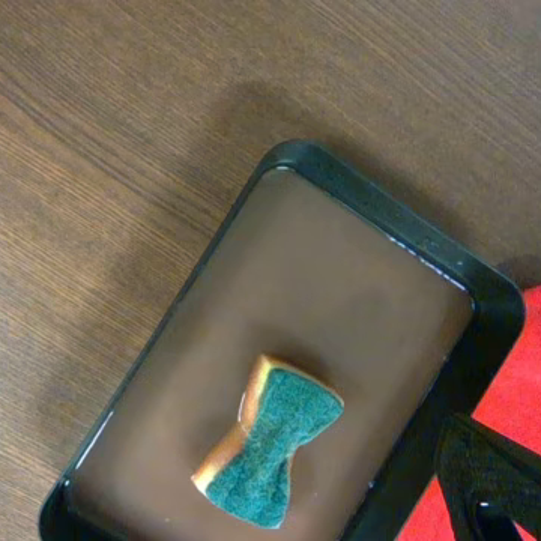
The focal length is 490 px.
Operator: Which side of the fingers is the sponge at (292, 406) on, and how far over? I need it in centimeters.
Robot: 5.2 cm right
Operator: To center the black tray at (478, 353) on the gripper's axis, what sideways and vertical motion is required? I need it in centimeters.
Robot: 17.8 cm right; 11.4 cm down
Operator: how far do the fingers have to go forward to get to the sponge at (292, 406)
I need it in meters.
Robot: 0.151 m
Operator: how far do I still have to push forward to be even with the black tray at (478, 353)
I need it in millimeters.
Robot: 188 mm
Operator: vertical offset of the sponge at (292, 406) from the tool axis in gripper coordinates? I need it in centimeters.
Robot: 12.4 cm down
